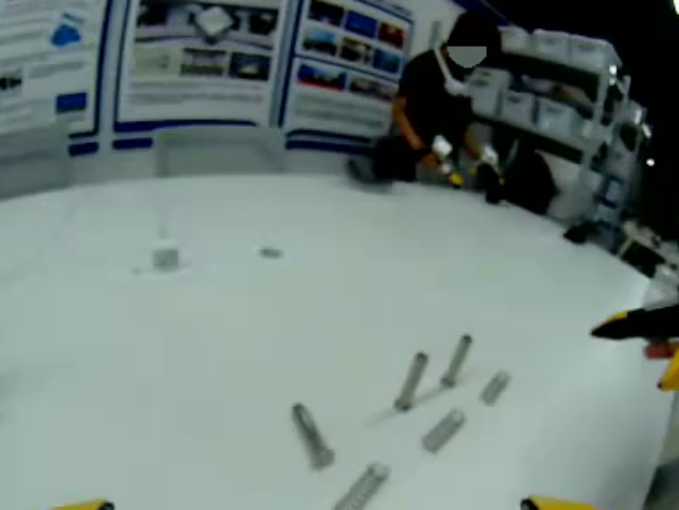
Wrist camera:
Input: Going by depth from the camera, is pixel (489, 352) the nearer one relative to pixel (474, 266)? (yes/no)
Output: Yes.
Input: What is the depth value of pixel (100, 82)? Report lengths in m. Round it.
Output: Pixel (100, 82) sits 1.6 m from the camera.
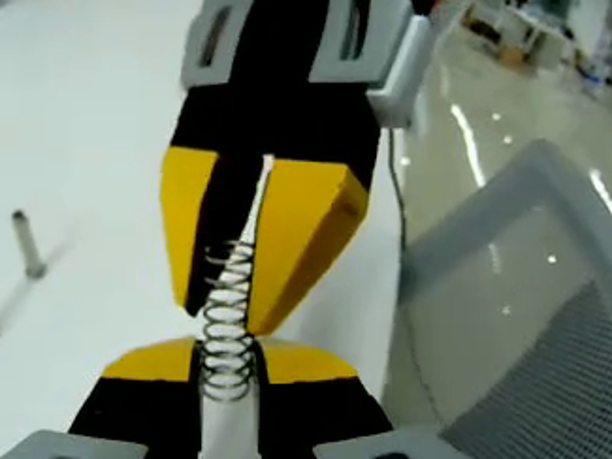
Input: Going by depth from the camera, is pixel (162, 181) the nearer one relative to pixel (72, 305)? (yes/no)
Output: Yes.
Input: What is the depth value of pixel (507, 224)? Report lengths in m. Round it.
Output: Pixel (507, 224) sits 0.3 m from the camera.
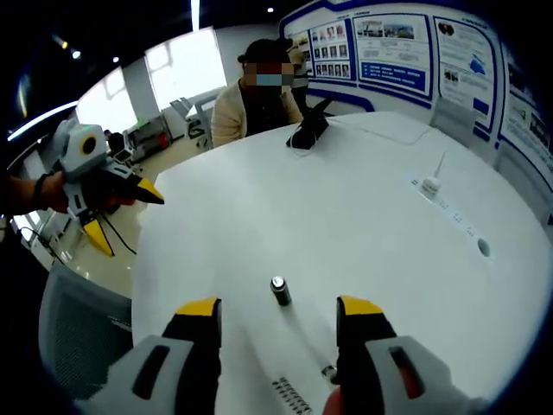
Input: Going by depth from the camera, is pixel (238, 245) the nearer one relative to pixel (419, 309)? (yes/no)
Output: No.
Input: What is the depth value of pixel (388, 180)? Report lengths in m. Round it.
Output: Pixel (388, 180) sits 0.3 m from the camera.
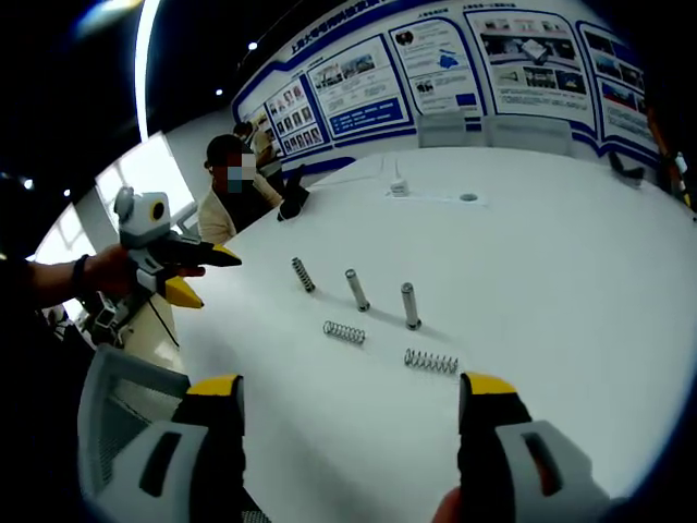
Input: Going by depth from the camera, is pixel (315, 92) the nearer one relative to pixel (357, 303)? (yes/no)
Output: No.
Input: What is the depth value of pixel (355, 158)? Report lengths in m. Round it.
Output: Pixel (355, 158) sits 2.6 m from the camera.
